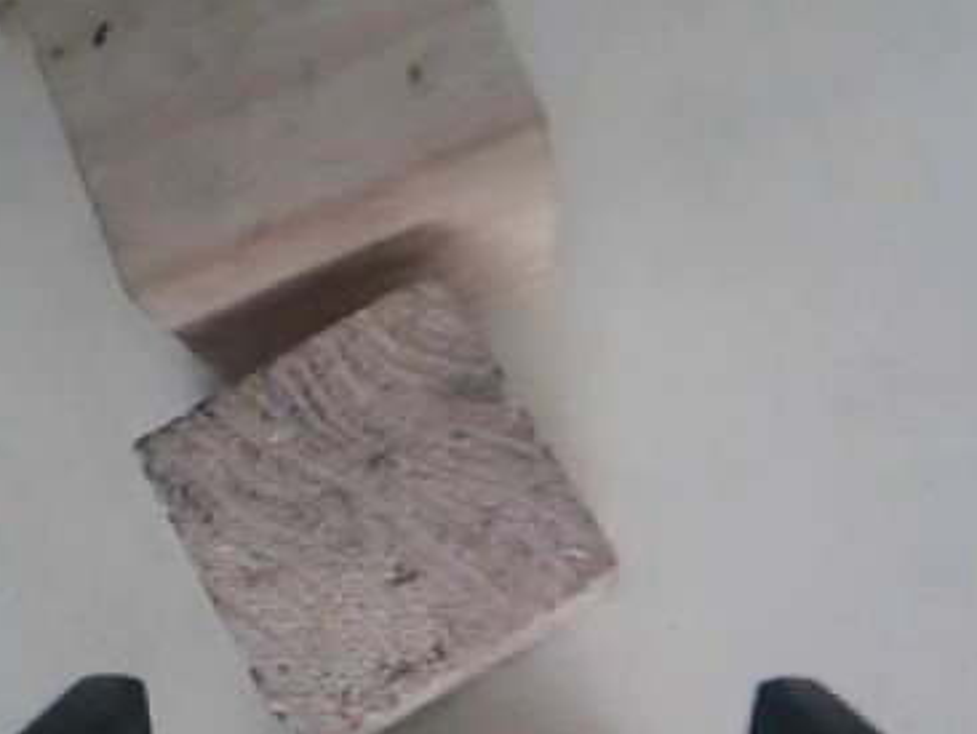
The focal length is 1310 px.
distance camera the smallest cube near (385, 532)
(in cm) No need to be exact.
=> Around 17 cm.
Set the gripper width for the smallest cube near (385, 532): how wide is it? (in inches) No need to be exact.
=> 2 in wide.
